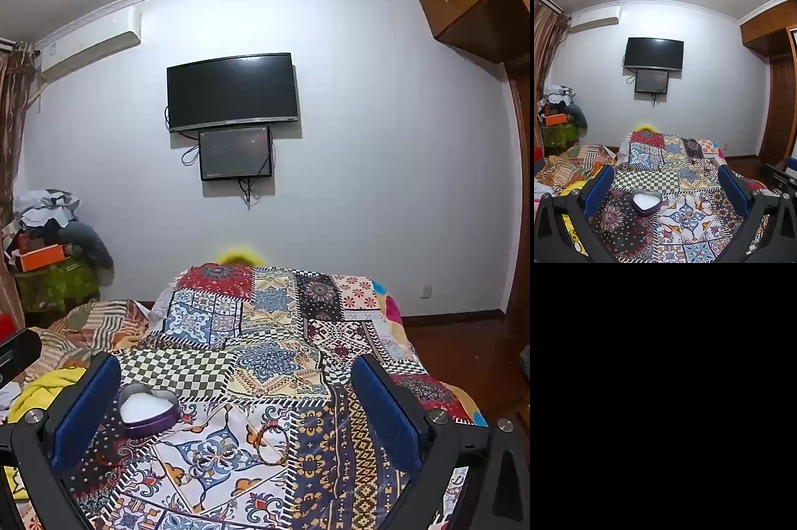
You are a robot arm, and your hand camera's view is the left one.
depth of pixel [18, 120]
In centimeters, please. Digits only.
128.7

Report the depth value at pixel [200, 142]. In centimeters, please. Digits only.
141.4

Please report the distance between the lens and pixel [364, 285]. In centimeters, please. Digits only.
92.3

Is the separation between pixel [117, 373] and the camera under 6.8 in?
yes

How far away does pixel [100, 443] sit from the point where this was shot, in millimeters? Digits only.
291

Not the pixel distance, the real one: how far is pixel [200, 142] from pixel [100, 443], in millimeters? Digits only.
1470

